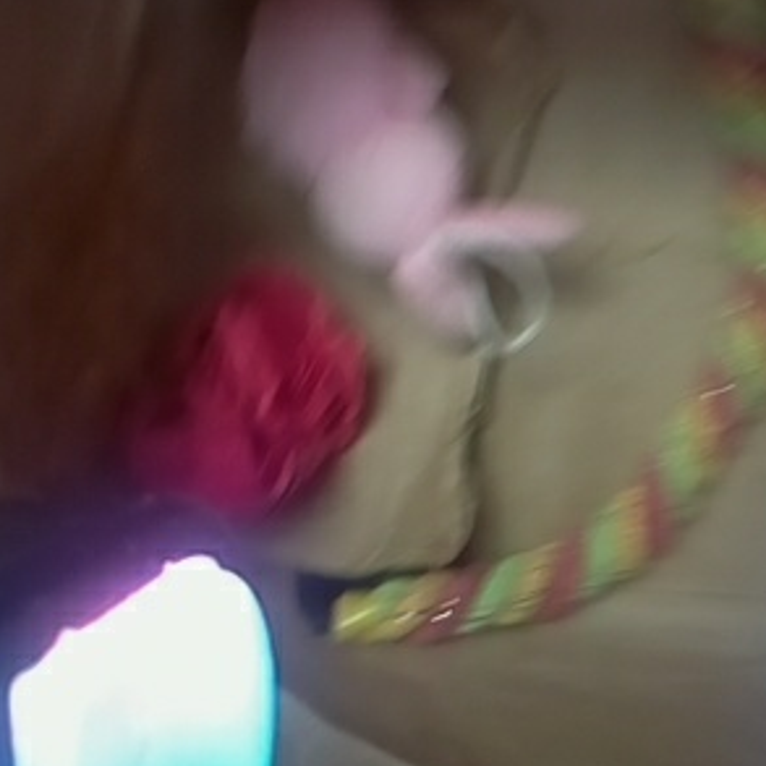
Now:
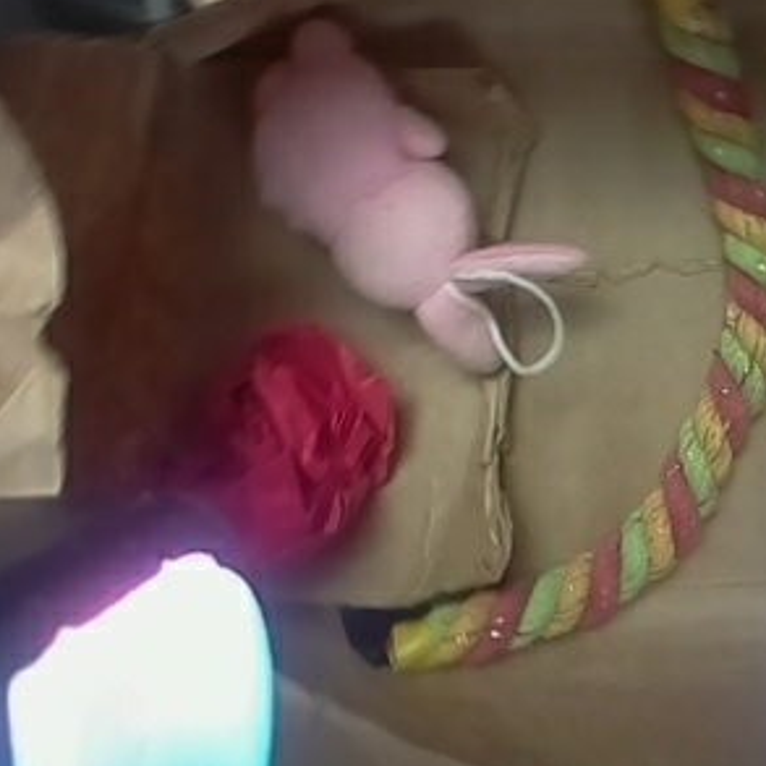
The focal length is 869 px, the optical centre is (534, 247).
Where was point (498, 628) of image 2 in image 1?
[449, 610]
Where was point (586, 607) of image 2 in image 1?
[546, 599]
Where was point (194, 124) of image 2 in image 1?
[187, 41]
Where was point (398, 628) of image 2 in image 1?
[345, 598]
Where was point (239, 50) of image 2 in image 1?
out of view
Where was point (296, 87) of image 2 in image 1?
[290, 11]
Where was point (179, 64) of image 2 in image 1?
out of view
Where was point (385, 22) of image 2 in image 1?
out of view
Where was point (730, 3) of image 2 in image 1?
out of view
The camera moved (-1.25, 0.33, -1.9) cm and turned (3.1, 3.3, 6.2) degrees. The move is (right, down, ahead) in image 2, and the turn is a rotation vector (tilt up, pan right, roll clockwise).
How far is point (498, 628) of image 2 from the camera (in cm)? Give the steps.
Same point in image 1: (449, 610)
Lens distortion: small
Corrected for the turn = (449, 610) rotated by (-3.1, -3.3, -6.2) degrees = (439, 679)
Shift in x = 439 - 498 = -59 px
Pixels from centre = 439 - 534 = -95 px
Depth = (focal length * move right - pixels from centre * move ahead) / shift = (869 * (-1.25) - (-95) * (-1.9)) / (-59) = (-1086.25 - 180.5) / (-59) = -1266.75 / (-59) = 21.5 cm
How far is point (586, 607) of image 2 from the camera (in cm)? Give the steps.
Same point in image 1: (546, 599)
Lens distortion: small
Corrected for the turn = (546, 599) rotated by (-3.1, -3.3, -6.2) degrees = (537, 654)
Shift in x = 537 - 586 = -49 px
Pixels from centre = 537 - 534 = 3 px
Depth = (focal length * move right - pixels from centre * move ahead) / shift = (869 * (-1.25) - 3 * (-1.9)) / (-49) = (-1086.25 - (-5.7)) / (-49) = -1080.55 / (-49) = 22.1 cm
